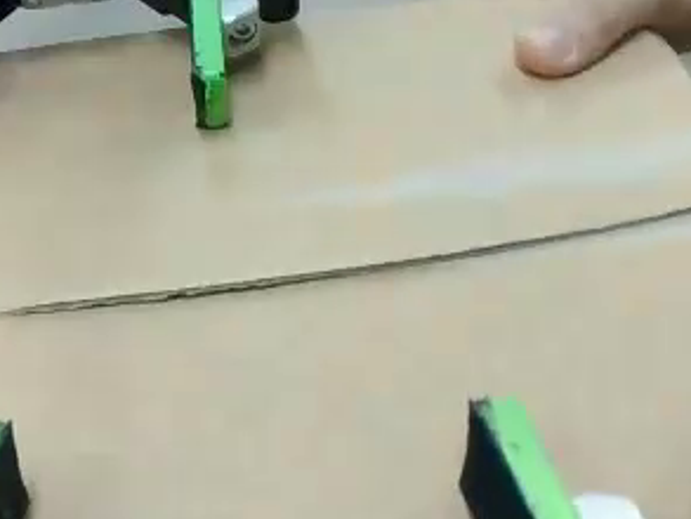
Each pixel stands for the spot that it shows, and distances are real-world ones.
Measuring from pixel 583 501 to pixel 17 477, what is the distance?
0.092m

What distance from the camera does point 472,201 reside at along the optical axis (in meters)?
0.213

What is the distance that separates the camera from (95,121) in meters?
0.234

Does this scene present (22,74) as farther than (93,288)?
Yes

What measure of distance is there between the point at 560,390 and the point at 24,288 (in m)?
0.120

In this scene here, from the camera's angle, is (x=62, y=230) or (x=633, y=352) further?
(x=62, y=230)

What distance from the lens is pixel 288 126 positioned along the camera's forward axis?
23.3 cm

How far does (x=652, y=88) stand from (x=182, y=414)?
173 mm

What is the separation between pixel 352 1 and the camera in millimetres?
502

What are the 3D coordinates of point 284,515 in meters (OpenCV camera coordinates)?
(-0.010, 0.044, 0.142)

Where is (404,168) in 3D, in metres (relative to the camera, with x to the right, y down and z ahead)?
(0.016, -0.023, 0.221)

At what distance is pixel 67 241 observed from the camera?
7.91 inches

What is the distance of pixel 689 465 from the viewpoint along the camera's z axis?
14.8 cm

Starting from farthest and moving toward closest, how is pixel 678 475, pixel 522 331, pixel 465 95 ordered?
pixel 465 95
pixel 522 331
pixel 678 475

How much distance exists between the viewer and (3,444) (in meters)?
0.130

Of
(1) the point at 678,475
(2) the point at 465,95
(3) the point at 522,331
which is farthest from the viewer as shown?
(2) the point at 465,95

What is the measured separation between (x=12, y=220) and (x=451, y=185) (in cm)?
11.3

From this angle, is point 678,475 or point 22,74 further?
point 22,74

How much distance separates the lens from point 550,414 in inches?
6.22

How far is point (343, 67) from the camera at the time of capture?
254 millimetres

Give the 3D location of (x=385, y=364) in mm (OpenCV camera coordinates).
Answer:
(9, 22, 176)

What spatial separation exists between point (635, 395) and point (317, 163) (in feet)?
0.338
